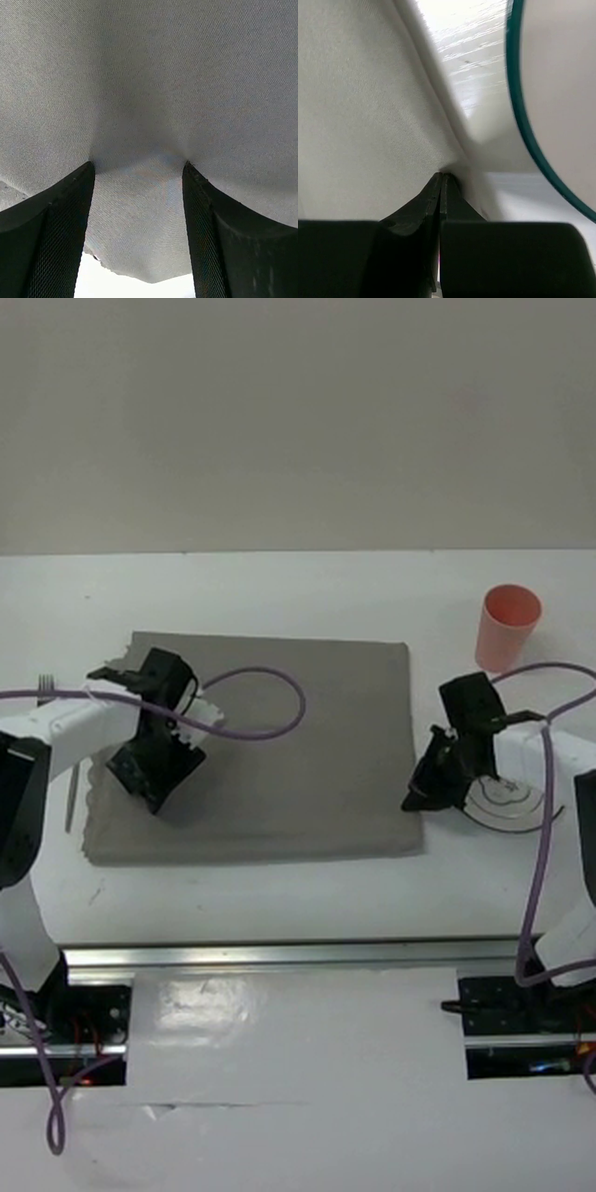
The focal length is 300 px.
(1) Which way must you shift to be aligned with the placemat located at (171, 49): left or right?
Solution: right
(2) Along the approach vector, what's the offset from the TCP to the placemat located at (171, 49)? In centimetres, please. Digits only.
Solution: 1.0
